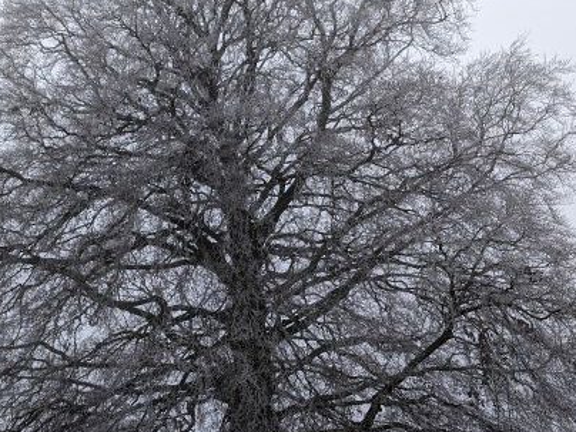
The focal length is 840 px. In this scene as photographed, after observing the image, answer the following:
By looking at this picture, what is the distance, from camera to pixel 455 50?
57.0ft

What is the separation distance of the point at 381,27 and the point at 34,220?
741 centimetres

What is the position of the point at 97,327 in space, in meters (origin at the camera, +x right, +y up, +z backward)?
(-3.46, -2.02, -14.98)

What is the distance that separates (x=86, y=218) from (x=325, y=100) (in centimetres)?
496

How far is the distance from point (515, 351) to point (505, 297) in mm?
1031

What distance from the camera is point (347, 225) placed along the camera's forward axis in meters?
14.6

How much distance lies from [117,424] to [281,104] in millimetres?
6154

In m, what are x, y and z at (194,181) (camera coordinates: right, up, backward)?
(-1.66, 0.61, -14.78)

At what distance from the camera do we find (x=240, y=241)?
14.0 meters

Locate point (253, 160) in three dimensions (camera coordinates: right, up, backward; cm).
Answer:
(-62, 98, -1487)

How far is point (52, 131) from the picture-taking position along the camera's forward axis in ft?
50.3

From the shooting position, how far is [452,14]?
56.6ft

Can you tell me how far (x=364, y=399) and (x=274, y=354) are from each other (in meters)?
1.88

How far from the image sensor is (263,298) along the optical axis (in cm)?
1392

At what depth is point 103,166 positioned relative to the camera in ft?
46.0

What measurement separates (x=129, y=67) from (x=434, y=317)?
6966 mm

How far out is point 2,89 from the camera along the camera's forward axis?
15488mm

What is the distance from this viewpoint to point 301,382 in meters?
14.1
